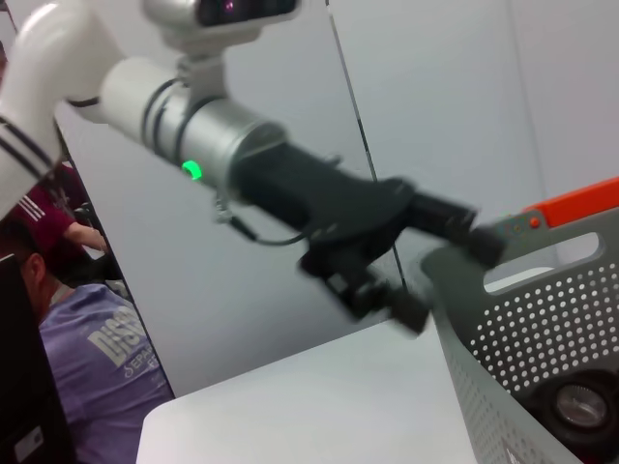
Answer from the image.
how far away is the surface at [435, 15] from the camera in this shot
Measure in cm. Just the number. 76.7
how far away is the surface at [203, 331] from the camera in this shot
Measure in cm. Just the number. 87.3
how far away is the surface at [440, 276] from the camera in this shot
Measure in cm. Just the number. 49.7
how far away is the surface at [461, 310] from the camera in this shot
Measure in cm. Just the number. 51.3
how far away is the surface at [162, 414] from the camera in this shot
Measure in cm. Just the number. 77.2
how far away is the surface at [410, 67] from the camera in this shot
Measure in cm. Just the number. 78.7
